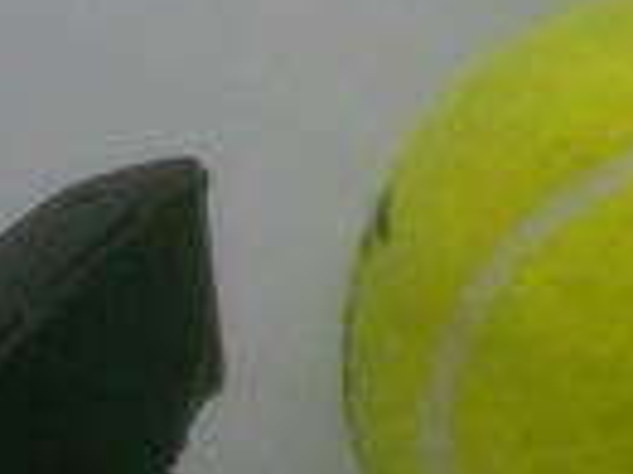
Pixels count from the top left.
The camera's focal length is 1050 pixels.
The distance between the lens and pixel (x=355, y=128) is 16 centimetres.
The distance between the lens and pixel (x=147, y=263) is 8 centimetres.
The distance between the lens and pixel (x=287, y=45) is 17 centimetres.
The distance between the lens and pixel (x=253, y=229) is 16 centimetres.
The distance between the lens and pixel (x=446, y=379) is 8 centimetres.
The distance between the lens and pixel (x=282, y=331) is 15 centimetres.
